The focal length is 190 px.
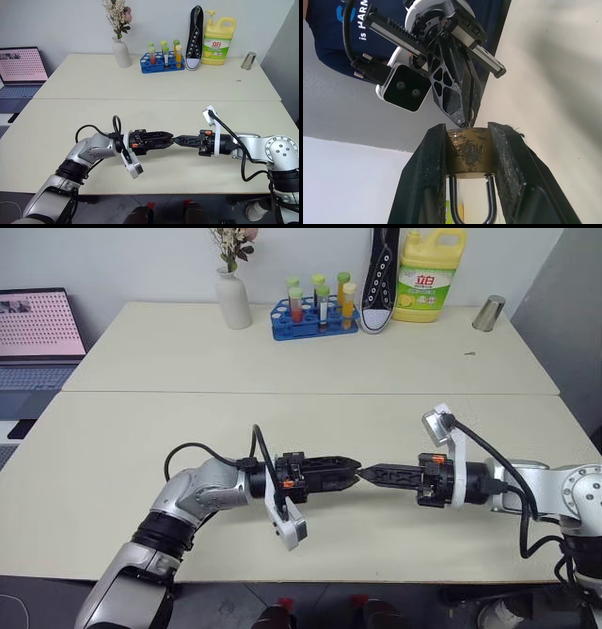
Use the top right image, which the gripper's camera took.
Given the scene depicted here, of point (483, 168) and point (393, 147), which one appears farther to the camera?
point (393, 147)

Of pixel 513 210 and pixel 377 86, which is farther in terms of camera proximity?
pixel 377 86

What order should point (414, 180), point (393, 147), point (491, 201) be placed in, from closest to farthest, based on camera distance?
point (414, 180) → point (491, 201) → point (393, 147)

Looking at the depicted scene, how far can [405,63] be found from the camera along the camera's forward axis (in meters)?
0.168

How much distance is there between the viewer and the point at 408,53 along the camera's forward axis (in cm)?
15.8

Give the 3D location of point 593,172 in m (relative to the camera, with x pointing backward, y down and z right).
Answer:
(-0.151, 0.050, 0.117)

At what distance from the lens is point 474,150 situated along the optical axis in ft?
0.283

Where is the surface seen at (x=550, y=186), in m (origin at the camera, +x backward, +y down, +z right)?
(-0.061, 0.025, 0.033)

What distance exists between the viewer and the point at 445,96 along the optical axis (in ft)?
0.397

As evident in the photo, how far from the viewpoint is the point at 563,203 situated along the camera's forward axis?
5.8cm

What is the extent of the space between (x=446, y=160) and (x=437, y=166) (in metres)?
0.022

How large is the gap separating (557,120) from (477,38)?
136 mm

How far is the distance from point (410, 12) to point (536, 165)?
17.5 centimetres

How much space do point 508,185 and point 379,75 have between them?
0.140 metres

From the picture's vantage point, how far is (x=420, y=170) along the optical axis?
64mm

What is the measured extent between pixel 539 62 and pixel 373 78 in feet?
0.737

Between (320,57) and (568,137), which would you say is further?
(320,57)

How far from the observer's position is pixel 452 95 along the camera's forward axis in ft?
0.373

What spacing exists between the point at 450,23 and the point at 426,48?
1.10 inches

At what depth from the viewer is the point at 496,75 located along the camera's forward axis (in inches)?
6.92

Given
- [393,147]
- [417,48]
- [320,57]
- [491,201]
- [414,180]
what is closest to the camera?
[414,180]

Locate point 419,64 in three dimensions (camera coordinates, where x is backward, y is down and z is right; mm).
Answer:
(-159, -42, -29)

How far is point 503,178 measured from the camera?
7.6 centimetres
